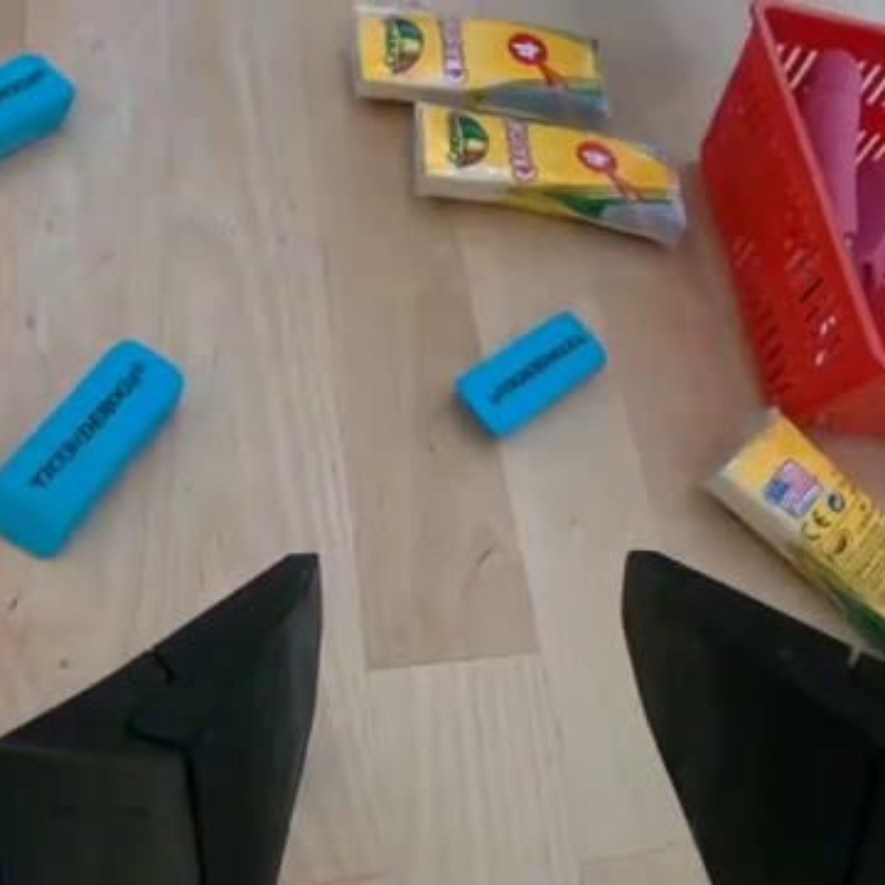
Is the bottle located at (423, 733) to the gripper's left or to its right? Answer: Not in this picture.
How far to the side of the end effector does the blue erasers located at (84, 443) lie? [inches] Answer: 3.5 to the left
